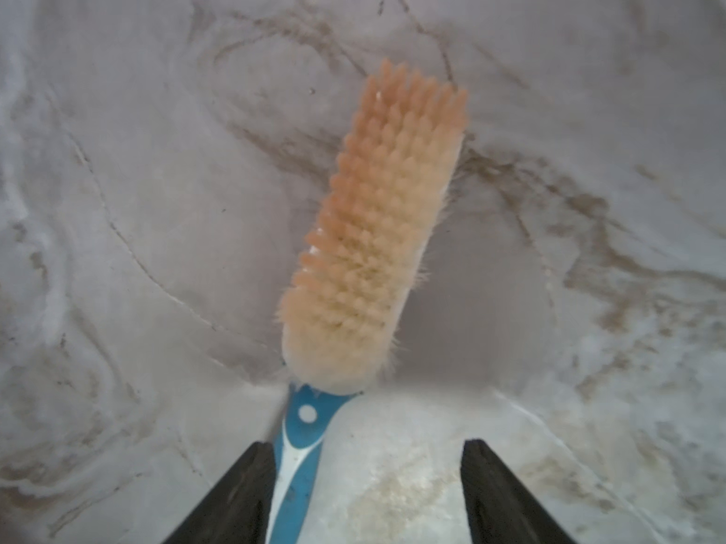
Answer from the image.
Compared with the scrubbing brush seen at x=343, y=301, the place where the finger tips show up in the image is lower.
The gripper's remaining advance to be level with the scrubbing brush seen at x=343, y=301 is 11 mm.
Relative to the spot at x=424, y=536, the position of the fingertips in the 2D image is higher.
